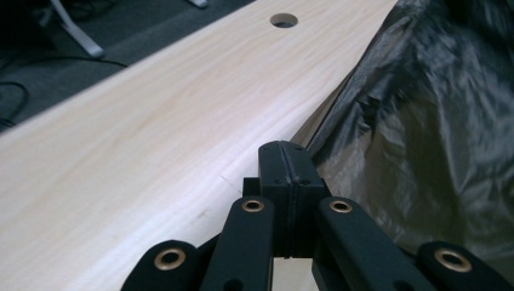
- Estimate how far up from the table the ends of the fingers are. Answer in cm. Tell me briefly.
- I'd estimate 16.4 cm.
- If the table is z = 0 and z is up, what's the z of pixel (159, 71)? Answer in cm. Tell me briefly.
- It's 0.0 cm up.
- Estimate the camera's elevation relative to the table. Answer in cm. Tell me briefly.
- It's 26.2 cm up.
